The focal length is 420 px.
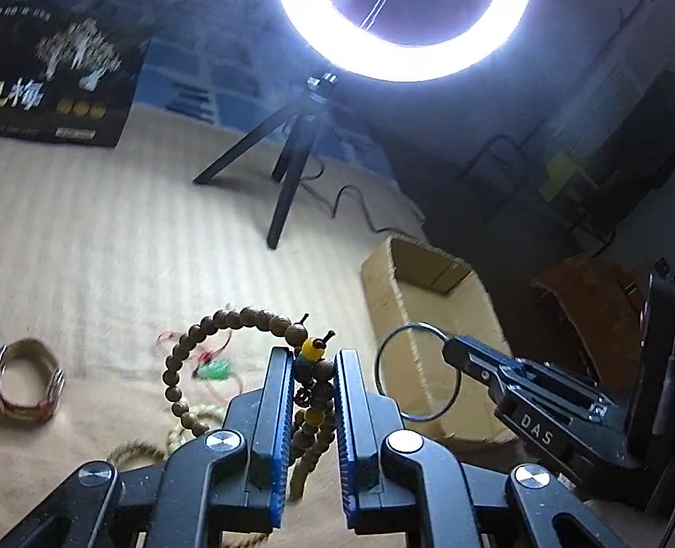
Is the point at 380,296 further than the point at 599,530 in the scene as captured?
Yes

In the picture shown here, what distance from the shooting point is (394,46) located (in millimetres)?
375

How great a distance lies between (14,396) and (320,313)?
0.318m

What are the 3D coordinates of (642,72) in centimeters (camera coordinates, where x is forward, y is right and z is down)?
(155.5, 163.6, -102.4)

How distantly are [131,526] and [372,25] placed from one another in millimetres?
425

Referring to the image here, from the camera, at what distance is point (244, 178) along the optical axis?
0.536m

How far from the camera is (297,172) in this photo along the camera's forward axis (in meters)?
0.455

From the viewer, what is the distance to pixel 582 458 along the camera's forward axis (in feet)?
0.493

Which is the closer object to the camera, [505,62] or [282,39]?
[282,39]

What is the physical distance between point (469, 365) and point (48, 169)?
0.432 metres

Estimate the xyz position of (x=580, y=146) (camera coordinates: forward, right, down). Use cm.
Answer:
(187.7, 130.7, -65.9)

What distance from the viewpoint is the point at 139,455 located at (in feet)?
0.831

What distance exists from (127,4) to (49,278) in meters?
0.814

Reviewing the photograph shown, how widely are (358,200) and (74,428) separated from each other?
0.531 meters

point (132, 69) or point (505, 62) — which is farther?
point (505, 62)

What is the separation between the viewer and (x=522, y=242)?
2.085 m

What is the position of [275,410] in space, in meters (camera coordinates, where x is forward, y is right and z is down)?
(0.091, -0.014, 0.031)

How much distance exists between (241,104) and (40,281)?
52.2cm

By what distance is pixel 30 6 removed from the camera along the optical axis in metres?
0.260

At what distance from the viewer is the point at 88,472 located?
2.45 inches

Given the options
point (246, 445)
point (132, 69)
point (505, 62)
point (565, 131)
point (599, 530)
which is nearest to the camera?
point (599, 530)

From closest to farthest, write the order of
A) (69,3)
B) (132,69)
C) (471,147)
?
(132,69) → (69,3) → (471,147)

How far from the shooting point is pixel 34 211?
1.033 feet
